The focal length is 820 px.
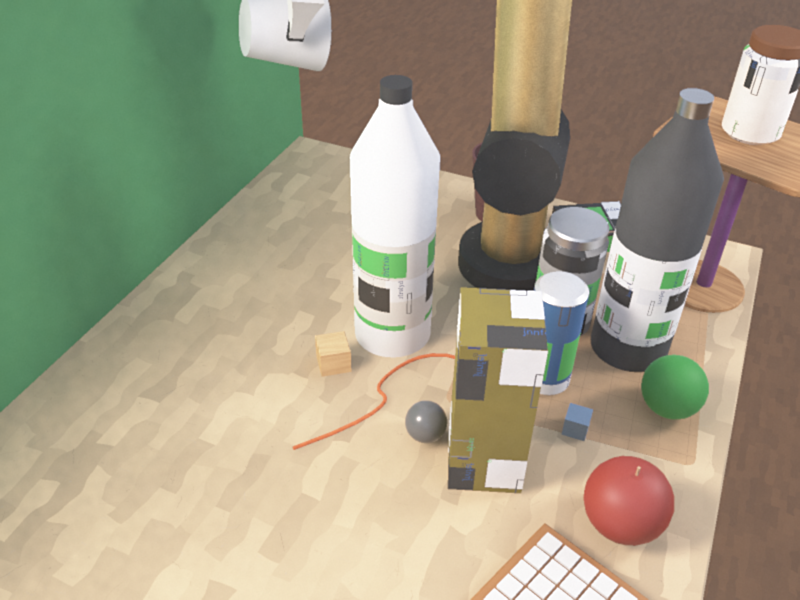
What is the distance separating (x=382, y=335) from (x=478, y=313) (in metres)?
0.23

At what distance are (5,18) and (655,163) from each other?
0.60 m

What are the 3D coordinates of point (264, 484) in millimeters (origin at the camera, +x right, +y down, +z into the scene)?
(-130, 177, 788)

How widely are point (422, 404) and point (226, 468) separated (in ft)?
0.66

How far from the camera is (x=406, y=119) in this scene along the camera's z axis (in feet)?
2.50

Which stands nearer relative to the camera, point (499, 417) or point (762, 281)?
point (499, 417)

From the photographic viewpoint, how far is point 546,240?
0.88 meters

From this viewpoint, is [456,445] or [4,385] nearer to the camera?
[456,445]

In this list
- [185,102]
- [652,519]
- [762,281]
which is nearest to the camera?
[652,519]

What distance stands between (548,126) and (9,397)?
639 mm

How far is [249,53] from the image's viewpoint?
2.948ft

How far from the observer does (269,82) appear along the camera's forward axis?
1.17 metres

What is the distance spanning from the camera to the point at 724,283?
101.9 centimetres

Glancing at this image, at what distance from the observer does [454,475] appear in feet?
2.53

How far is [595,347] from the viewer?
929 mm

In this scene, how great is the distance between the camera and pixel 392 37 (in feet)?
10.63

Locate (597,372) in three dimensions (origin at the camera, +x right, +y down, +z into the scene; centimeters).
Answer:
(21.9, 8.0, 90.9)
